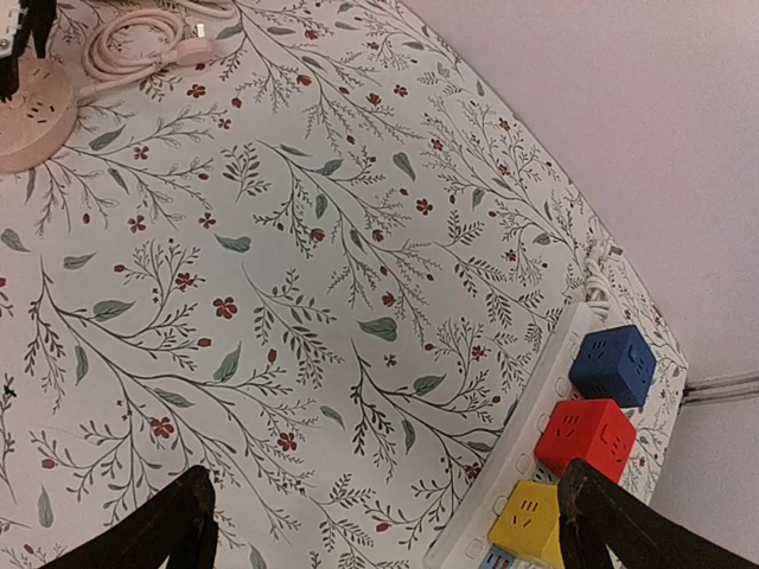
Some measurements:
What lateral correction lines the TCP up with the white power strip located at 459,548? right 60mm
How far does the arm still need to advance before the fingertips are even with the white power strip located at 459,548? 90mm
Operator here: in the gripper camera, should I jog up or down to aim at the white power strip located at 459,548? down
